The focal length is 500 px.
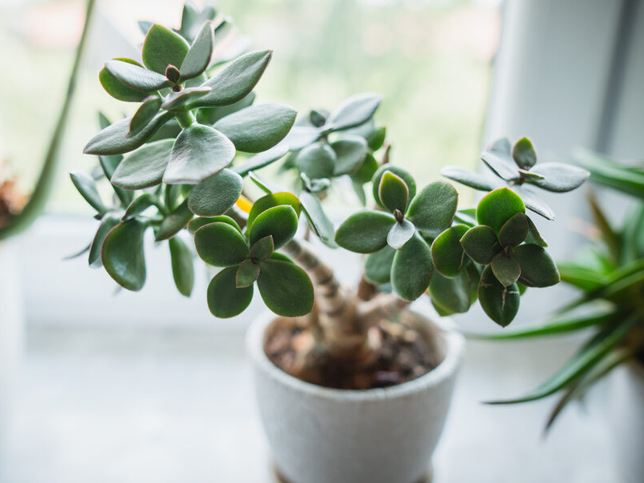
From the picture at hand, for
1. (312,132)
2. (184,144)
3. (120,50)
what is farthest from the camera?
(120,50)

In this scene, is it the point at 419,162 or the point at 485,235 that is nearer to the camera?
the point at 485,235

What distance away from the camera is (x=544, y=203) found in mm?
301

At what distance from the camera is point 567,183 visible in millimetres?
296

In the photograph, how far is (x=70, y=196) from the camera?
2.68 feet

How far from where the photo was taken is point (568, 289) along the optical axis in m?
0.77

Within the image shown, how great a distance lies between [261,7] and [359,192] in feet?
1.45

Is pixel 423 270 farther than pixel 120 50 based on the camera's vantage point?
No

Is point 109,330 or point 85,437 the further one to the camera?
point 109,330

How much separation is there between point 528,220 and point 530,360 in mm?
564

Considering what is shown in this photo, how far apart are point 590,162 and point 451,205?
31 cm

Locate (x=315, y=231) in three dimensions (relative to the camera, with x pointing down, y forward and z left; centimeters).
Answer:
(-1, 28, 0)

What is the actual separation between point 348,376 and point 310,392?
0.09 meters

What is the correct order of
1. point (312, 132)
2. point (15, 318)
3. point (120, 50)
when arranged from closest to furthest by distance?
point (312, 132) → point (15, 318) → point (120, 50)

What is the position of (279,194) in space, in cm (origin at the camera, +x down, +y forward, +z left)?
(-3, 30, 3)

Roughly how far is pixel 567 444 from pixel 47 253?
0.76 meters

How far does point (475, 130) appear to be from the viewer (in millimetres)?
775

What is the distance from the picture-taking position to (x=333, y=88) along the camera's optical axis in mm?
767

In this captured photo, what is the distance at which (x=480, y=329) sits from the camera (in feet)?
2.56

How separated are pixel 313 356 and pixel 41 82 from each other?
2.10ft

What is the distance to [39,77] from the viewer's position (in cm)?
78

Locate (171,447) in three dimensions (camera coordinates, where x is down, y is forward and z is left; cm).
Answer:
(25, 60, 18)

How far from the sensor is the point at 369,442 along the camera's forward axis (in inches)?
16.3
